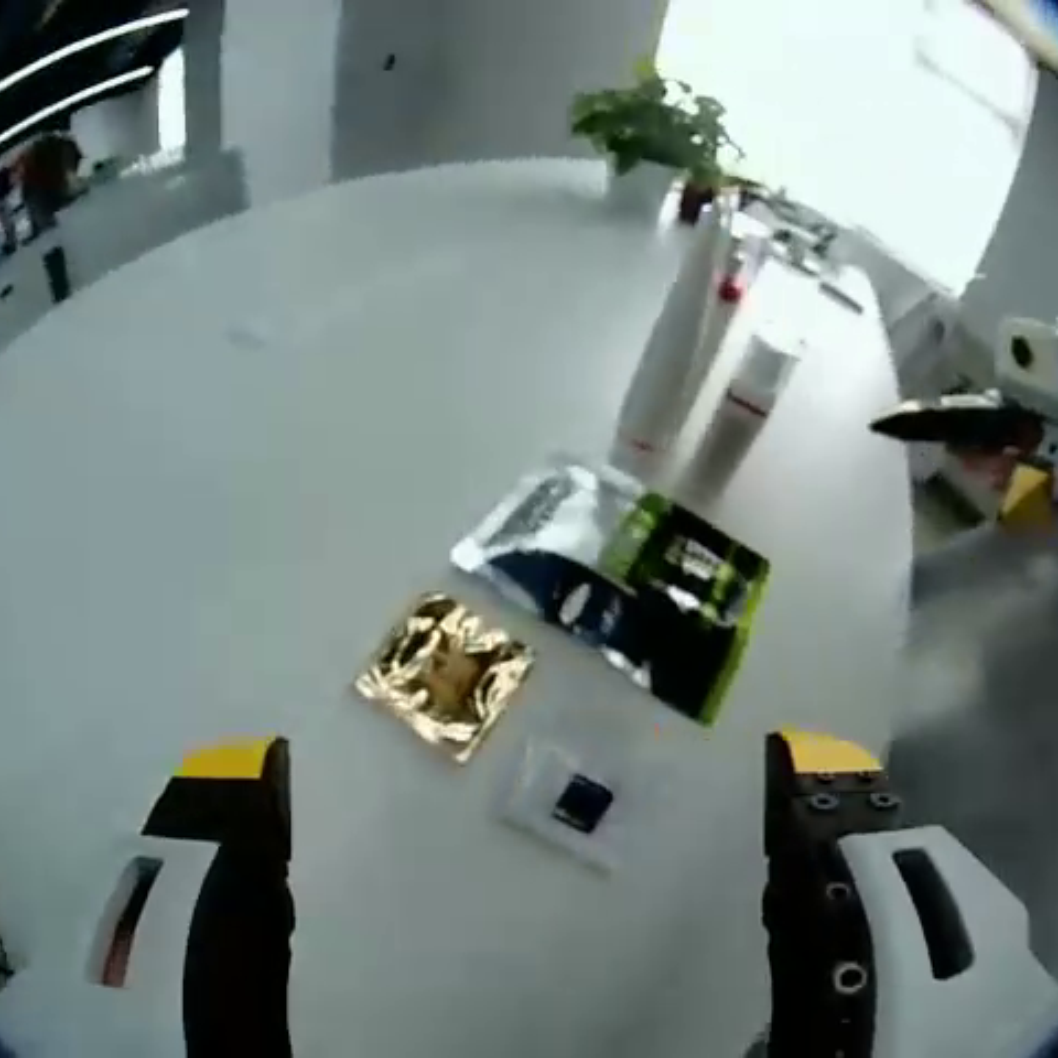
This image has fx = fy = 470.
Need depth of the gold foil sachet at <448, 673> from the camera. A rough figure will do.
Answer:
21 centimetres.
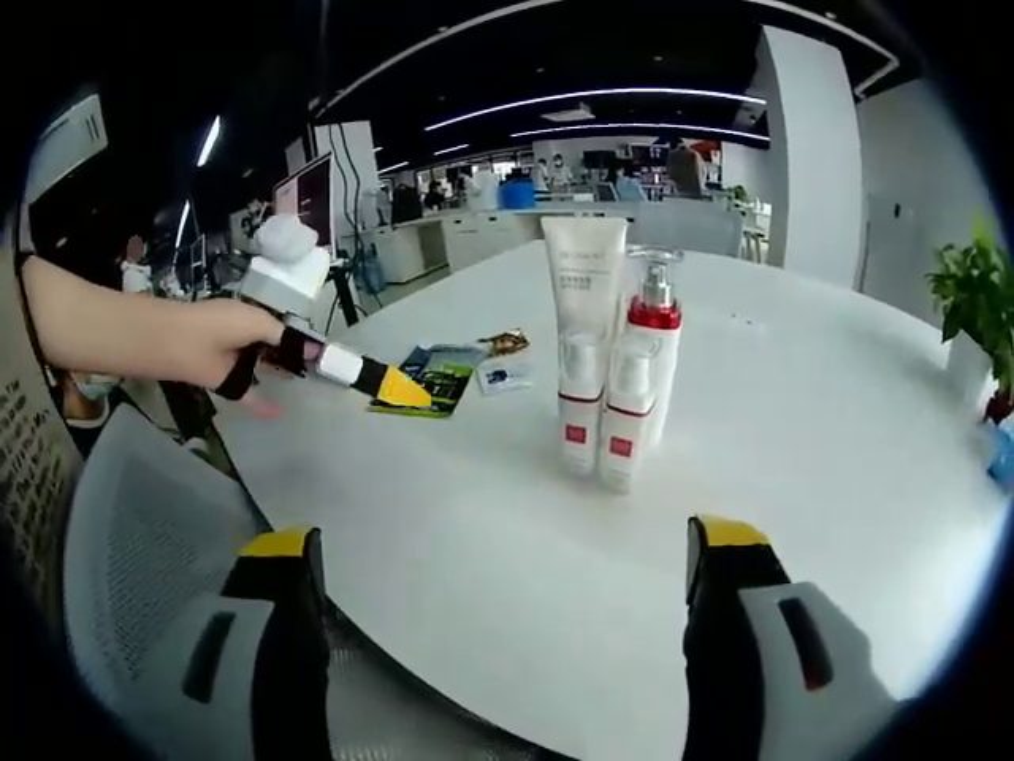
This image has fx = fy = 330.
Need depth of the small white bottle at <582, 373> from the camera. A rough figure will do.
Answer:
20 centimetres.
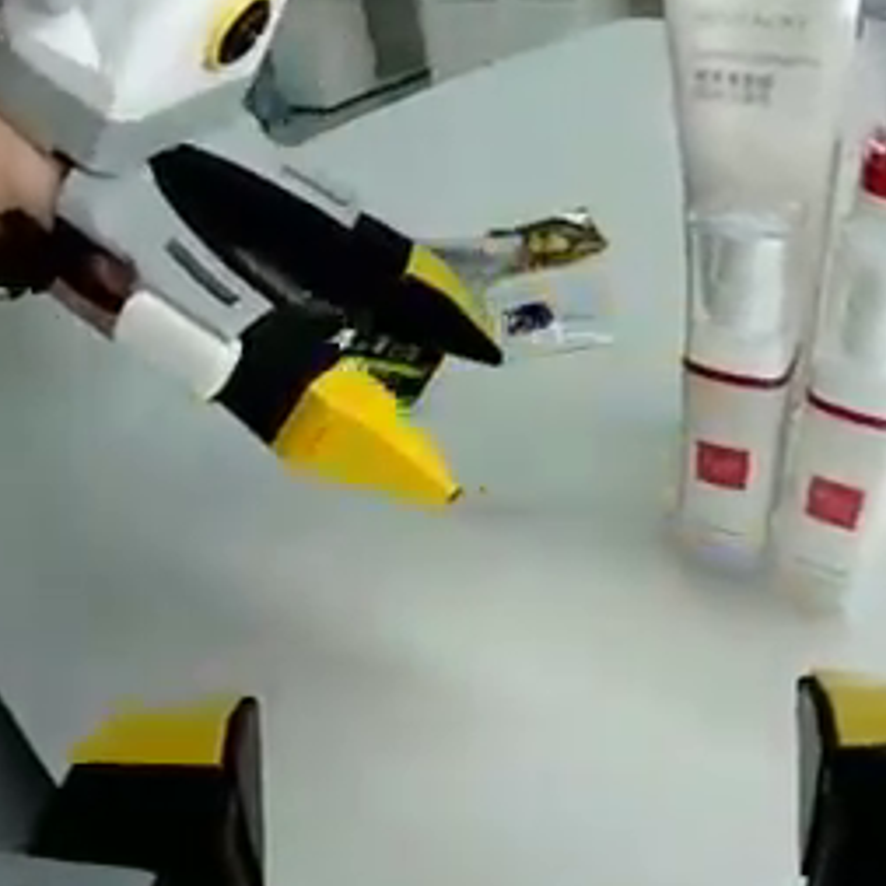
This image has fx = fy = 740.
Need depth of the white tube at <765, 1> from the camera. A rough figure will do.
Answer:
18 centimetres.
